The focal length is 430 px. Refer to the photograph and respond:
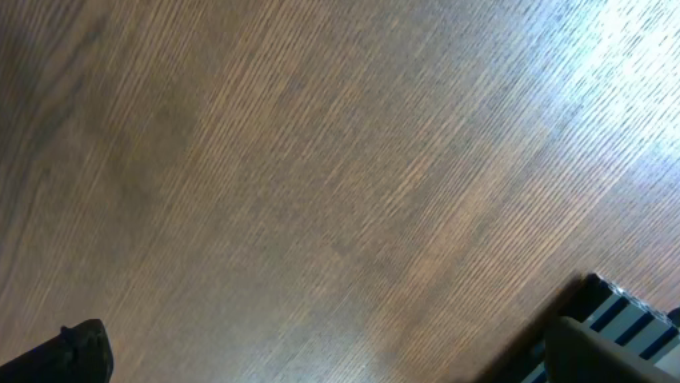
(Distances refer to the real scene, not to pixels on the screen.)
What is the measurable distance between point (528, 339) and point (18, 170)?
0.341 m

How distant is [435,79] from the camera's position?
231 millimetres

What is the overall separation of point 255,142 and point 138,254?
0.109 metres

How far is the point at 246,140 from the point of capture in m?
0.242

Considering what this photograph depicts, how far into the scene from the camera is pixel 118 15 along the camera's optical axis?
0.215m

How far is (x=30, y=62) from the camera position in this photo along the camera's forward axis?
0.733ft

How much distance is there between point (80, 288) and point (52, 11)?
173 mm

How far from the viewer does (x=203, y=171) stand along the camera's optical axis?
0.248 m

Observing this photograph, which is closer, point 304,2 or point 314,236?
point 304,2

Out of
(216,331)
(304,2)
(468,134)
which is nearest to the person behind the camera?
(304,2)

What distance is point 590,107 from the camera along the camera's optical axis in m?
0.238

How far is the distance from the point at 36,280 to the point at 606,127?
36.1cm

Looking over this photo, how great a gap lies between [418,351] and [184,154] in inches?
7.92

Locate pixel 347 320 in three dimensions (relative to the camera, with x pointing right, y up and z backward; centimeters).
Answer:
(0.4, -8.6, -28.9)

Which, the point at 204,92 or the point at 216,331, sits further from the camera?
the point at 216,331

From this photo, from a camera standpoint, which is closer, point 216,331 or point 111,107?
point 111,107

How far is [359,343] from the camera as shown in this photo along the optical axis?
29.7 cm

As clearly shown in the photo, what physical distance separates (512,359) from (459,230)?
110 millimetres

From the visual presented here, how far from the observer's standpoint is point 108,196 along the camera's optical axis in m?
0.254

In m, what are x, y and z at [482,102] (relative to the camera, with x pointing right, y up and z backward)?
(0.076, 0.048, -0.236)

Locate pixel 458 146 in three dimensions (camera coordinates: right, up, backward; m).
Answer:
(0.065, 0.025, -0.245)

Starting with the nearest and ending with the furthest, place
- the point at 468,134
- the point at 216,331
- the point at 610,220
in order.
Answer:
1. the point at 468,134
2. the point at 610,220
3. the point at 216,331

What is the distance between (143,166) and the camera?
246 mm
